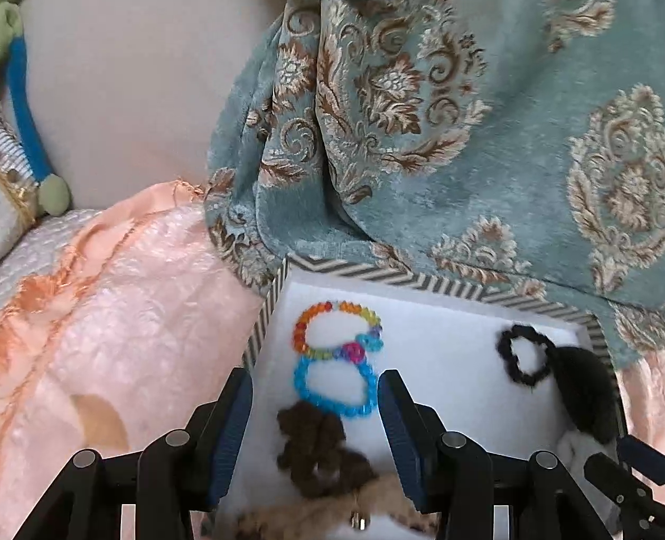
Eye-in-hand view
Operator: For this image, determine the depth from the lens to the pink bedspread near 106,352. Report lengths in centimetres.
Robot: Its depth is about 22.6 cm.
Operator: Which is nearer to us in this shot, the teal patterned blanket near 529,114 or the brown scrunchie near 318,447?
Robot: It looks like the brown scrunchie is nearer.
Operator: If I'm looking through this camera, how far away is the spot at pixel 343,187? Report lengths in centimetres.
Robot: Somewhere near 29.4 cm.
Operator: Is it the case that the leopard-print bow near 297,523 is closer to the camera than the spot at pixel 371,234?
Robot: yes
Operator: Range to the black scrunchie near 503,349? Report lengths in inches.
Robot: The camera is 10.2 in from the black scrunchie near 503,349.
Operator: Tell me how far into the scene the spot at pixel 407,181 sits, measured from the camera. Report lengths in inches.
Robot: Depth: 12.1 in.
